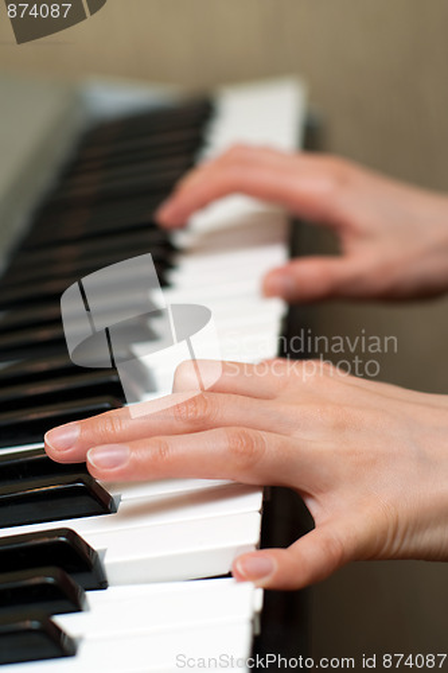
Relative to the camera, the black piano key seen at x=92, y=249 sits at a depth of 628 mm.
Measured end to end, the black piano key seen at x=92, y=249 is approximately 85 mm.
From the image, the width of the black piano key seen at x=92, y=249 is estimated at 11 mm.
